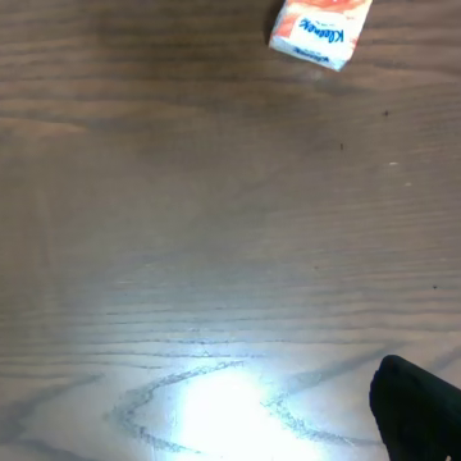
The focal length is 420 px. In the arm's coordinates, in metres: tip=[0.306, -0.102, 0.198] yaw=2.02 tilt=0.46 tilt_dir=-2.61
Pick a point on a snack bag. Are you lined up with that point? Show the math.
Snack bag: at (316, 31)
Going straight down, the gripper lands at: (180, 278)
Gap right in the image ≈ 0.087 m
Gap up in the image ≈ 0.164 m
Image right, in the arm's axes = (cos(yaw), sin(yaw)) = (cos(2.02), sin(2.02)) = (-0.434, 0.901)
Image up, in the arm's axes = (-sin(yaw), cos(yaw)) = (-0.901, -0.434)
Move = gap right * image right + gap up * image up = 0.087 * (-0.434, 0.901) + 0.164 * (-0.901, -0.434) = (-0.186, 0.007) m
Goal = tip + move = (0.306, -0.102) + (-0.186, 0.007) = (0.120, -0.095) m
Distance to move = sqrt((-0.186)^2 + 0.007^2) = 0.186 m
Lined up (within 0.02 m)? 0.186 >= 0.02, so no
